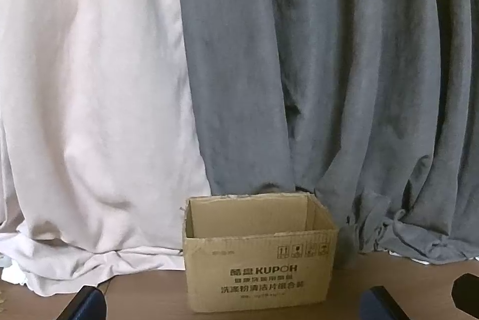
[INFO] width of the cardboard box: 227mm.
